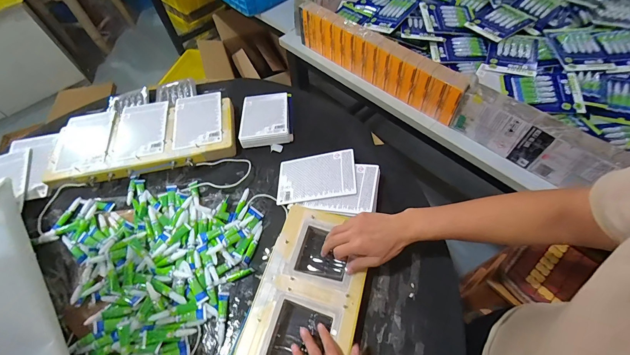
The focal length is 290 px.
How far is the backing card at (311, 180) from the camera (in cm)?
62.0
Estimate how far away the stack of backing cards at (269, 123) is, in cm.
72.6
